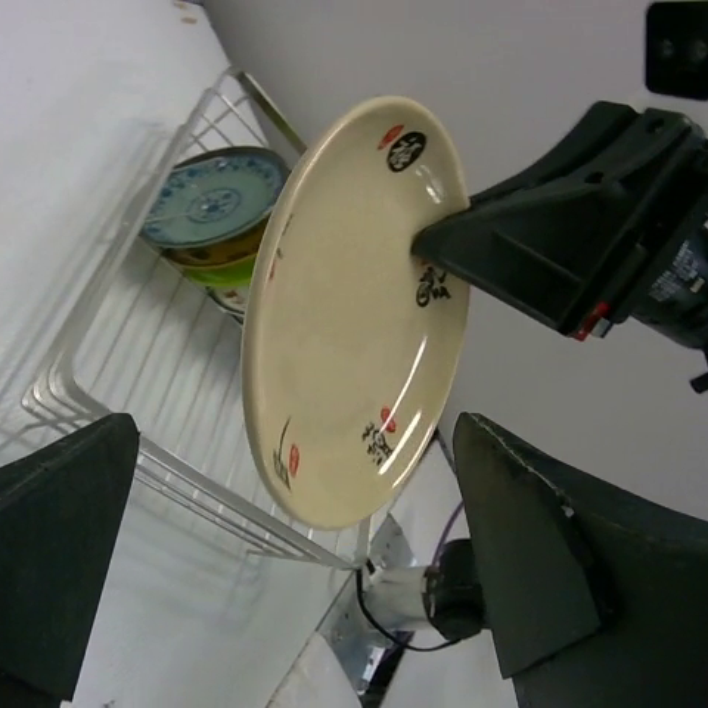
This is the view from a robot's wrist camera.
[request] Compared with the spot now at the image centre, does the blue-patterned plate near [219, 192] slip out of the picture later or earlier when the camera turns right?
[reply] Earlier
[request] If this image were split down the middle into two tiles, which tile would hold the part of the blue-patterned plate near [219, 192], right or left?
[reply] Left
